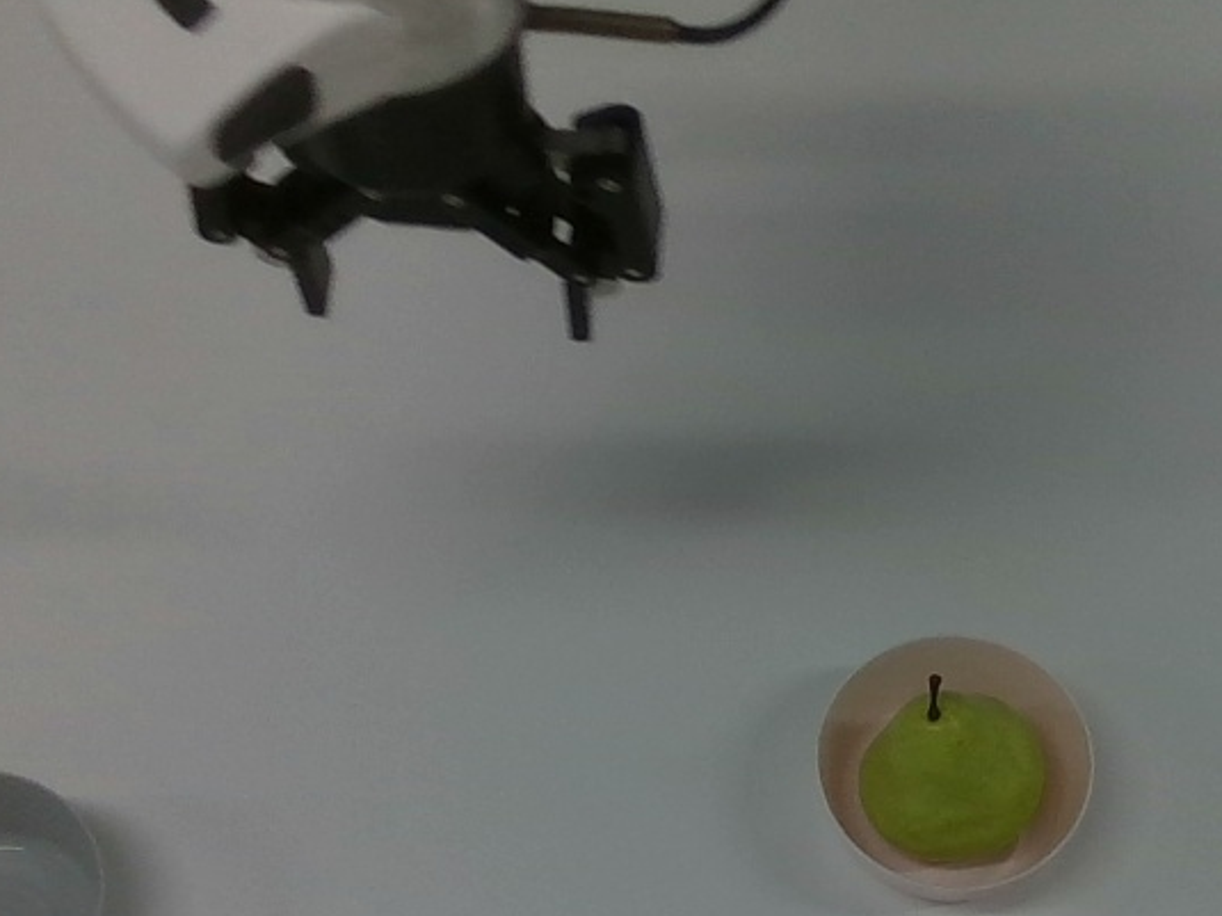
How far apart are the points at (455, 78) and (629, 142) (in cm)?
8.0
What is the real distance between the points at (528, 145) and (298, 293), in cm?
13.0
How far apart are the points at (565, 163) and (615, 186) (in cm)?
1.8
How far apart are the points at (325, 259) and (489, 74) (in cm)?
15.8
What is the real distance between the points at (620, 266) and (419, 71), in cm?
13.5
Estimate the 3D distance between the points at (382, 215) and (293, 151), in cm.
3.8
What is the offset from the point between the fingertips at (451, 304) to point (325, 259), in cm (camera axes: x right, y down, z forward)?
-4.1, -1.3, -1.5
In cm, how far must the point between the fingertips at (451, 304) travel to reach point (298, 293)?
5.3
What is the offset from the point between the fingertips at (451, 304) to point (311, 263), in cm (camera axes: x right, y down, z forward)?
-4.1, -0.7, -3.3
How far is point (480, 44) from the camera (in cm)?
55.8
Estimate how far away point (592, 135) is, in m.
0.639
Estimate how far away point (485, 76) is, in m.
0.581
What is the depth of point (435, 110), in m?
0.578
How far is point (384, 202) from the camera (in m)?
0.642
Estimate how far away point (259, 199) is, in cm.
68.1
